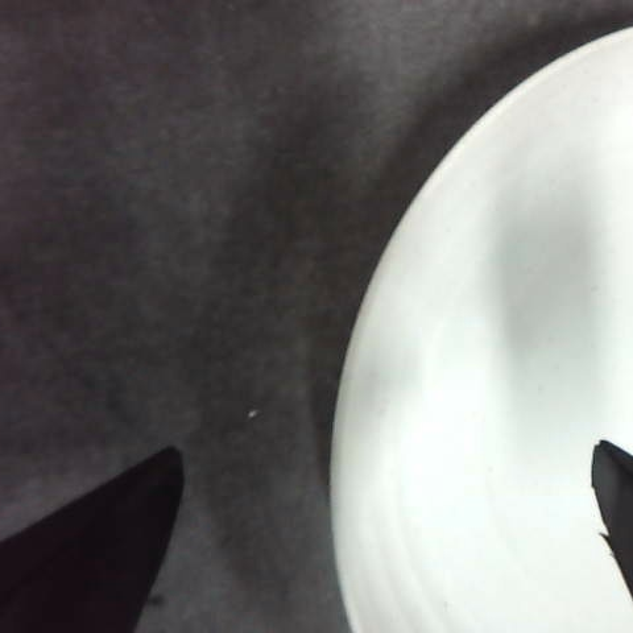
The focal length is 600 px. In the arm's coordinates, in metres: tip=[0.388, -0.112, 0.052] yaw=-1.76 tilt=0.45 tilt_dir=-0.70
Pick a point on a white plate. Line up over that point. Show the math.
White plate: pixel (586, 282)
Spot straight below the gripper: (382, 450)
Error right in the picture ~ 0.059 m
Error up in the picture ~ 0.040 m
Picture right, in the arm's axes = (cos(yaw), sin(yaw)) = (cos(-1.76), sin(-1.76)) = (-0.188, -0.982)
Picture up, in the arm's axes = (-sin(yaw), cos(yaw)) = (0.982, -0.188)
Move = error right * picture right + error up * picture up = 0.059 * (-0.188, -0.982) + 0.040 * (0.982, -0.188) = (0.028, -0.065) m
Target = tip + move = (0.388, -0.112) + (0.028, -0.065) = (0.416, -0.177) m
Length of the move = sqrt(0.028**2 + (-0.065)**2) = 0.071 m
Lined up before moving (within 0.02 m)? 0.071 >= 0.02, so no
